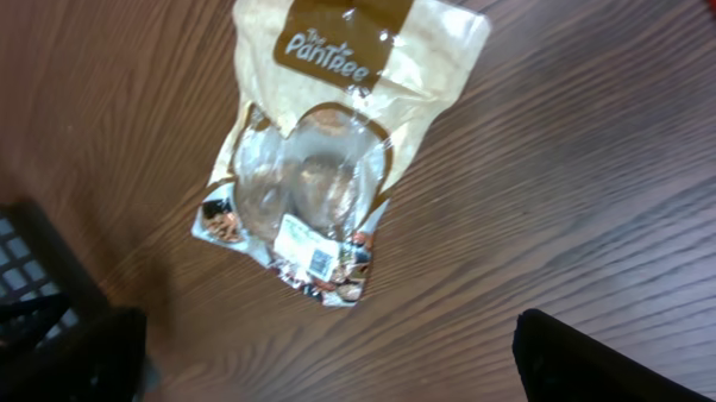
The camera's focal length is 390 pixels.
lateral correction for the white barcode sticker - Left.
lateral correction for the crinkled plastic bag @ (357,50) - Right.
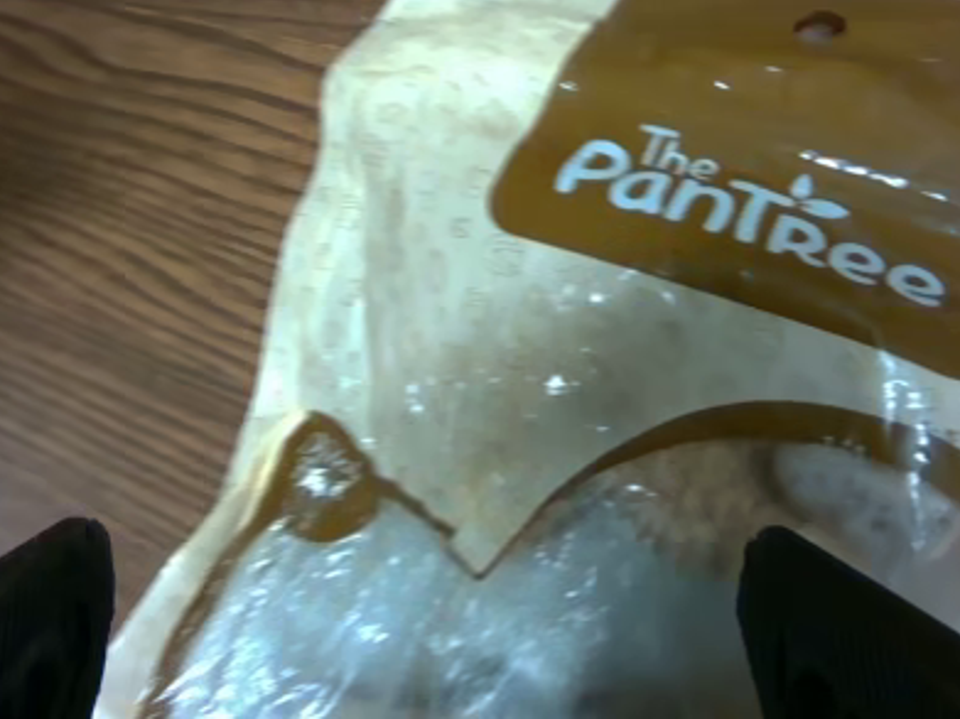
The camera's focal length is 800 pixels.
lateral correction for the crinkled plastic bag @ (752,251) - Right.
